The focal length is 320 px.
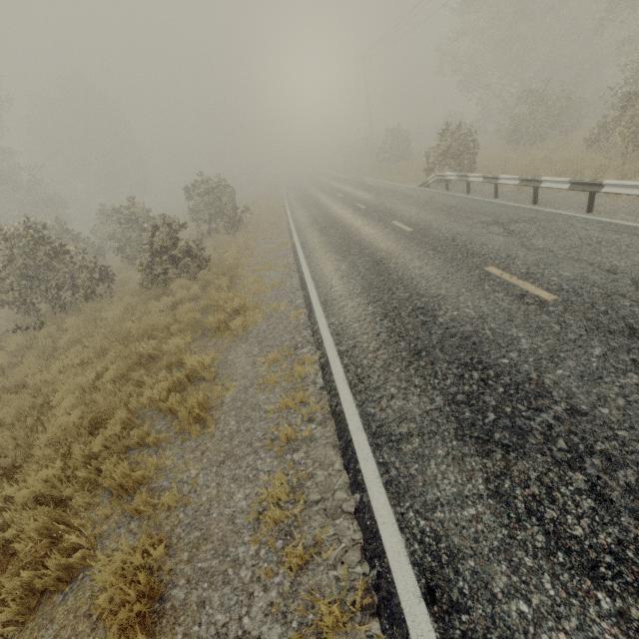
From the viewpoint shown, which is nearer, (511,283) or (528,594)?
(528,594)

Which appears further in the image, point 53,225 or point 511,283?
point 53,225

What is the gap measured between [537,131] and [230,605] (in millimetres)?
25931

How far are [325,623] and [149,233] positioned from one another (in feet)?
39.4

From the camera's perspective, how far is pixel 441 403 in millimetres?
3873

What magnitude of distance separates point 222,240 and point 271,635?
1585cm

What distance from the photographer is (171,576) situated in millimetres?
3102

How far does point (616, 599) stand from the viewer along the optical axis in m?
2.09

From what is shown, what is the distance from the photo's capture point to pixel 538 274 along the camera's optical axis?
5.92m

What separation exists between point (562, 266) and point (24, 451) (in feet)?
32.4

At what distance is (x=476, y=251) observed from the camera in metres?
7.56

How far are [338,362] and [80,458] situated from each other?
408 cm

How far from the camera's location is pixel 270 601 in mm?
2732

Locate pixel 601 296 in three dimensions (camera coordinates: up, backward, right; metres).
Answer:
(0.36, -4.88, 4.31)

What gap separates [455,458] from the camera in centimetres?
323

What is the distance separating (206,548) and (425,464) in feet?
7.87

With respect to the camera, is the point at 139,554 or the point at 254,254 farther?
the point at 254,254

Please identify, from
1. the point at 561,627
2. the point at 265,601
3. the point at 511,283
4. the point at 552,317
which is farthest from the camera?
the point at 511,283

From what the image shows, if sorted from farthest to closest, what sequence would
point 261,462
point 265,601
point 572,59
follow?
point 572,59 > point 261,462 > point 265,601

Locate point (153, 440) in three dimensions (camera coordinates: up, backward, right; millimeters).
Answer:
(-1786, -4703, -2447)
